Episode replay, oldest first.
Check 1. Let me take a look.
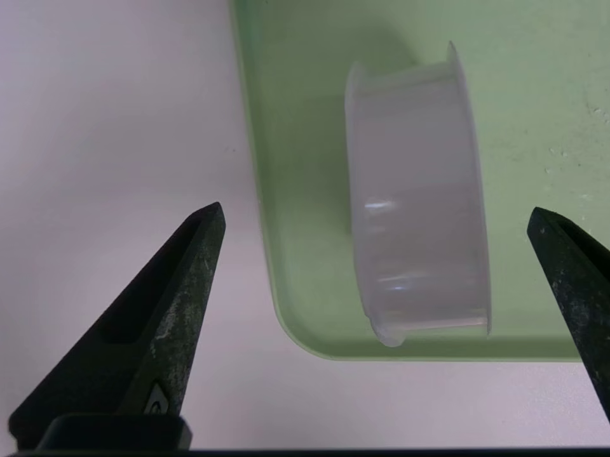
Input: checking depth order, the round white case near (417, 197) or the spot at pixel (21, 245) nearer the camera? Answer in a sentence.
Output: It's the round white case near (417, 197).
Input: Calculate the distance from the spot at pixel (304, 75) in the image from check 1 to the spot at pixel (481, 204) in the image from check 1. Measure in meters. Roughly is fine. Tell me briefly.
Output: About 0.13 m.
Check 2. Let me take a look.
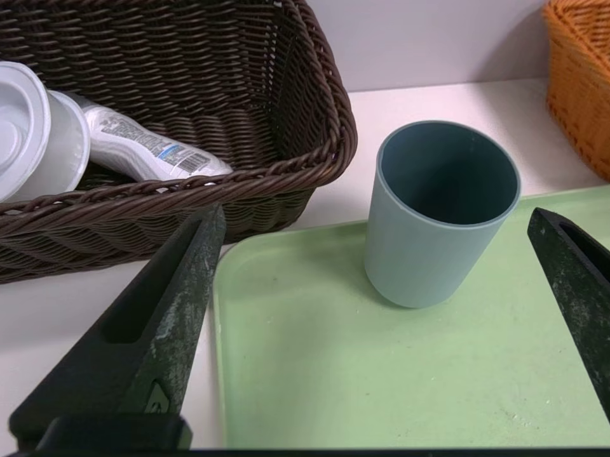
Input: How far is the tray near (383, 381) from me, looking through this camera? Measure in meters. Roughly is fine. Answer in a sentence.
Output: It's 0.24 m away.
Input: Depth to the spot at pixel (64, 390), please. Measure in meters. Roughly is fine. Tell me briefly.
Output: 0.07 m, roughly.
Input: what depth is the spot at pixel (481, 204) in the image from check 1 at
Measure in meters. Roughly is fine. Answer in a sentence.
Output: It's 0.10 m away.
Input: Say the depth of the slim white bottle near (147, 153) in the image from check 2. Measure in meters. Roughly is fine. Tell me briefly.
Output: 0.28 m.
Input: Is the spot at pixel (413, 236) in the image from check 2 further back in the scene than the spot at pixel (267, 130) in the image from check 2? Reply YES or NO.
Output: NO
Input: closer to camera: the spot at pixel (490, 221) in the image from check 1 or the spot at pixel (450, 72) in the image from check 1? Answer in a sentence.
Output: The spot at pixel (450, 72) in the image from check 1 is closer.
